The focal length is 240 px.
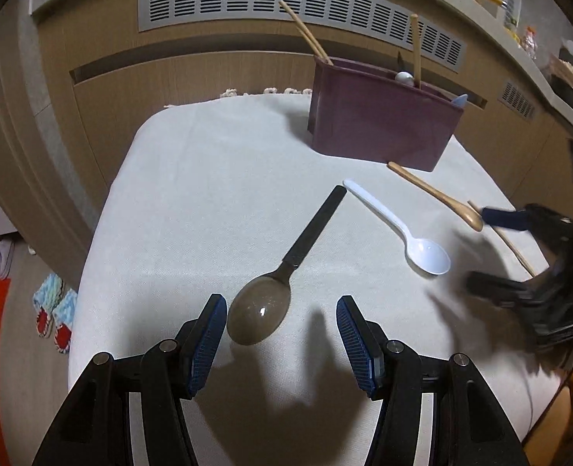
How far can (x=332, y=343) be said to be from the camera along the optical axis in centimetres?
13.5

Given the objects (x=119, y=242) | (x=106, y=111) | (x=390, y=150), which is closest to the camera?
(x=119, y=242)

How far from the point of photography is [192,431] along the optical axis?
9.0 centimetres

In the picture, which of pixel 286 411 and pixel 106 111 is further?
pixel 106 111

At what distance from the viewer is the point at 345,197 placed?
22.1 cm

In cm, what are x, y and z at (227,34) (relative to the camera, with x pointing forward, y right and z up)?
(25.5, -8.4, 29.1)

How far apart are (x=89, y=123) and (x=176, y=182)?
0.299 metres

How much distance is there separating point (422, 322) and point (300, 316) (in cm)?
9.2

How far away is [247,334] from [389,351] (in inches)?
3.36

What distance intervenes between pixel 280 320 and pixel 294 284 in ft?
0.090

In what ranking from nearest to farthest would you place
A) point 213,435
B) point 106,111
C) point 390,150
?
point 213,435
point 390,150
point 106,111

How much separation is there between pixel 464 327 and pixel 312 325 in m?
0.131

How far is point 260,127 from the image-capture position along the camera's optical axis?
28.6 cm

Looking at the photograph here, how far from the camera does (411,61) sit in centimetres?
31.5

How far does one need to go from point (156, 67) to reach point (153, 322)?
1.176ft

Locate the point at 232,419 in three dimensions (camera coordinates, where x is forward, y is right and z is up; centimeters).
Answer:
(9.9, -2.9, -10.1)

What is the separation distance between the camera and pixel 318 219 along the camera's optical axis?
19.7cm

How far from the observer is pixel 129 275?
0.144 metres

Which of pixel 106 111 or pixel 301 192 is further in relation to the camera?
pixel 106 111

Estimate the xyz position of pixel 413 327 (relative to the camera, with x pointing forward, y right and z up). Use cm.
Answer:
(14.5, 9.1, -6.7)

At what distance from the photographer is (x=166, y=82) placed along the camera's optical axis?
287mm

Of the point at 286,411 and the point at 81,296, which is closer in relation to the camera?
the point at 286,411

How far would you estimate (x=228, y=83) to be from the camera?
320mm
